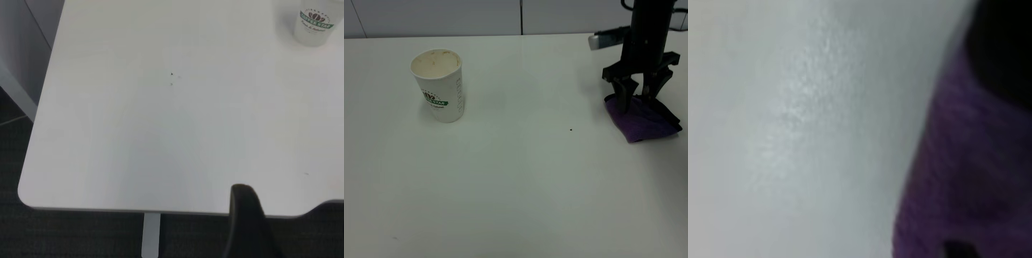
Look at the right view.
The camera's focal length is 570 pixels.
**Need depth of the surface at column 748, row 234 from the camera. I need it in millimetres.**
173

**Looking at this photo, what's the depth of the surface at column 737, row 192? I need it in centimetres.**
16.4

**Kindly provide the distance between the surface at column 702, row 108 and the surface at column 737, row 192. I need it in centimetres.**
2.9

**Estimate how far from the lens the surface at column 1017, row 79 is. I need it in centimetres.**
13.6

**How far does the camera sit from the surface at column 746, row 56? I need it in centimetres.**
13.8

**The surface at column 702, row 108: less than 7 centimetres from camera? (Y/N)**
N

